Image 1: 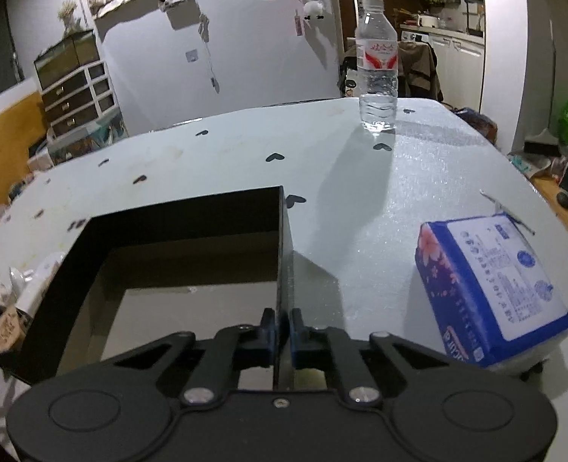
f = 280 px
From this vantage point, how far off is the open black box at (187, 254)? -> 251 millimetres
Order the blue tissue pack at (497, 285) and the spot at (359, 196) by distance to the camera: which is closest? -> the blue tissue pack at (497, 285)
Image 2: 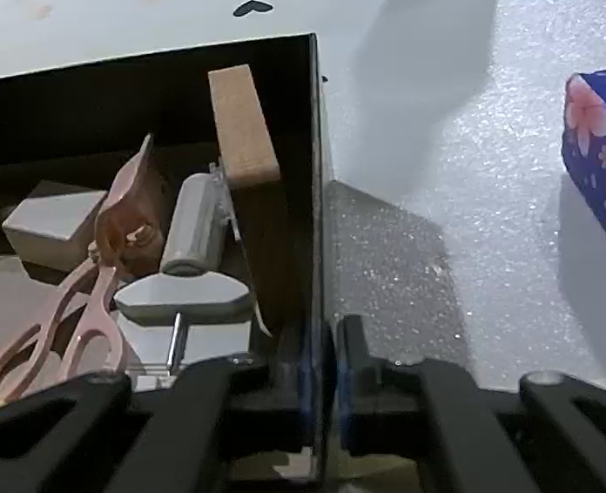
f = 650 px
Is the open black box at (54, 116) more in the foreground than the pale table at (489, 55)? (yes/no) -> yes
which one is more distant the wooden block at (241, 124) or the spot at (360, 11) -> the spot at (360, 11)
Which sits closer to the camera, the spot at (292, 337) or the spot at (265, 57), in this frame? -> the spot at (292, 337)
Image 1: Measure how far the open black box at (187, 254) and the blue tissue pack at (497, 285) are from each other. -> 249 millimetres
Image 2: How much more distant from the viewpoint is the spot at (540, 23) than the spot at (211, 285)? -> 149 millimetres
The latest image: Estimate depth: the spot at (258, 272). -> 195 millimetres
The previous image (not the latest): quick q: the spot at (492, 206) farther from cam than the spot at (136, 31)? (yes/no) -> no
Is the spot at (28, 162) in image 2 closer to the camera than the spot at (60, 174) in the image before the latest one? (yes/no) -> yes
